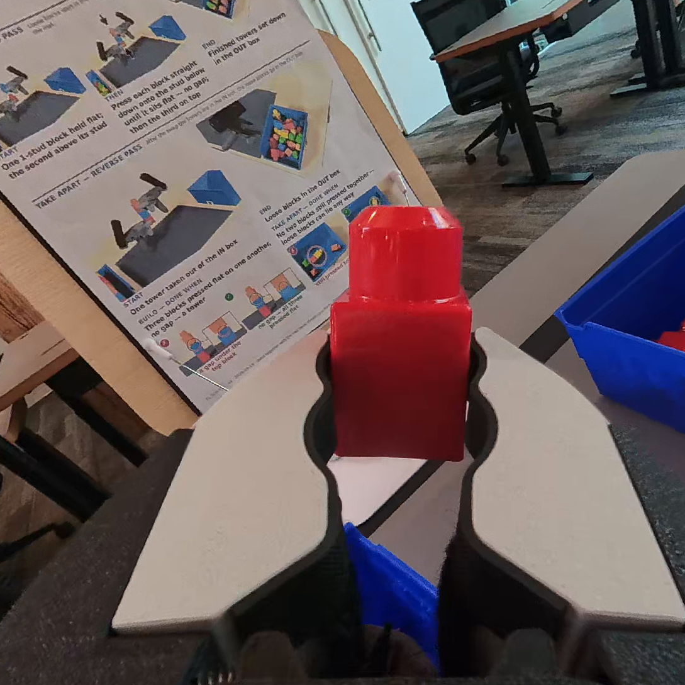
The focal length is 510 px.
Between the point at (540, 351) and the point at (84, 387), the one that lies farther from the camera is the point at (84, 387).
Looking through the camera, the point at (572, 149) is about 2.8 m away.
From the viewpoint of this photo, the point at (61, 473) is 1.8 m away.
